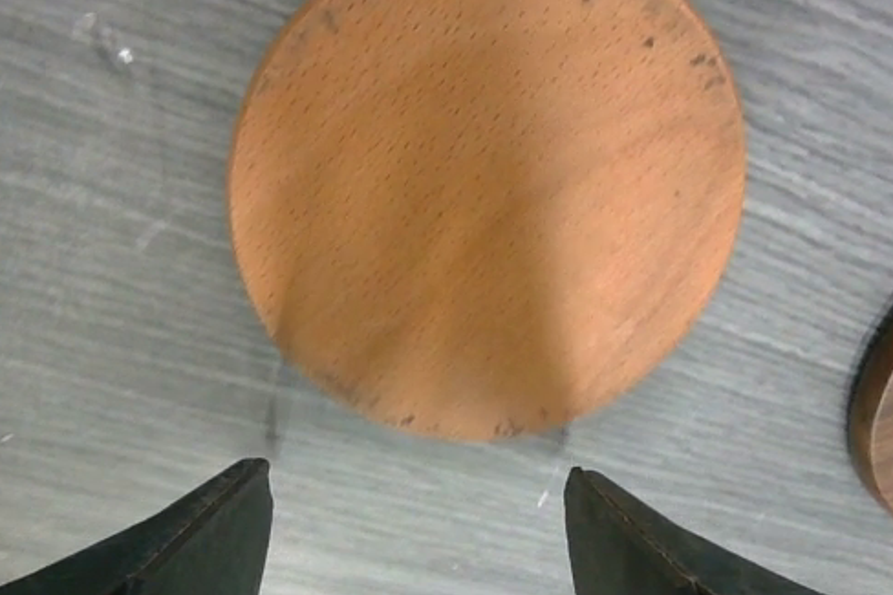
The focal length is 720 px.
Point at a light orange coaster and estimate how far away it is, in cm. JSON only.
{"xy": [485, 176], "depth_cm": 11.8}
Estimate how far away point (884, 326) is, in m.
0.148
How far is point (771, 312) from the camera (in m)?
0.144
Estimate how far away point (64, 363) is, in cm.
14.0
